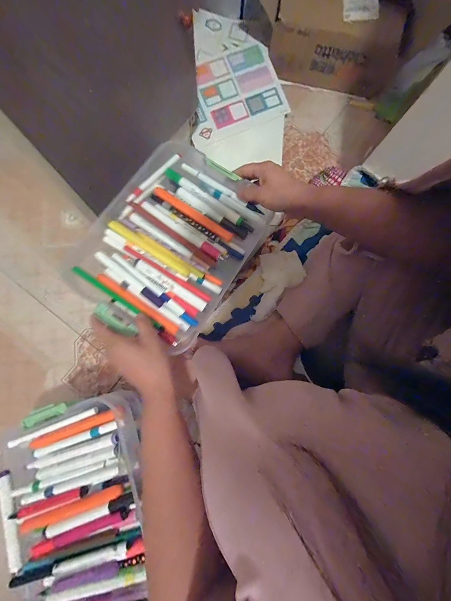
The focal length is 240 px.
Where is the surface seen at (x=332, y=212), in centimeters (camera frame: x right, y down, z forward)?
(14.3, -11.8, 31.8)

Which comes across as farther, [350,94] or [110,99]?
[350,94]

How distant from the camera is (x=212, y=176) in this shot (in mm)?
396

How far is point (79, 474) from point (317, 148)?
0.809 meters

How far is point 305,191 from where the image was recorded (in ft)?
1.035

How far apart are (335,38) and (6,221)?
87.4 centimetres

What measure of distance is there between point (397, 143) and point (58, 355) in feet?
2.438

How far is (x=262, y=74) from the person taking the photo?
1.909ft

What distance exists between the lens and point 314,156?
59.6 centimetres

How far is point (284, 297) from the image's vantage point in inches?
17.23

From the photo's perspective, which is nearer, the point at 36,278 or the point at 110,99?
the point at 110,99

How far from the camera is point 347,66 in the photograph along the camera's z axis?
1.937 feet

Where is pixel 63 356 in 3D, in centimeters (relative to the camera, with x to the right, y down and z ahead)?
(-32.8, 11.2, 48.2)

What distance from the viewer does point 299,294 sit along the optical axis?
1.405 feet

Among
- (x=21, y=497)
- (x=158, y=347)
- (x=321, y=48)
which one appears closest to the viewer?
(x=158, y=347)

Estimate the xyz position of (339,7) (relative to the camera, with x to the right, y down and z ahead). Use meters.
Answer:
(0.258, -0.660, 0.538)

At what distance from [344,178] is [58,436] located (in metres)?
0.703

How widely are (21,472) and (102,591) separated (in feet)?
0.633

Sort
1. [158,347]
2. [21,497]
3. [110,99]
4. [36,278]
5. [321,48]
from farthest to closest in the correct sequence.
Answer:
[321,48] → [36,278] → [110,99] → [21,497] → [158,347]

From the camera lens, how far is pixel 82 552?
12.61 inches

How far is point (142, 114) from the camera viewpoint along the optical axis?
18.03 inches

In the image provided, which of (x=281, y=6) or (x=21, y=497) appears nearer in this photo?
(x=21, y=497)

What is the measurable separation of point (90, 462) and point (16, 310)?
35.4 centimetres
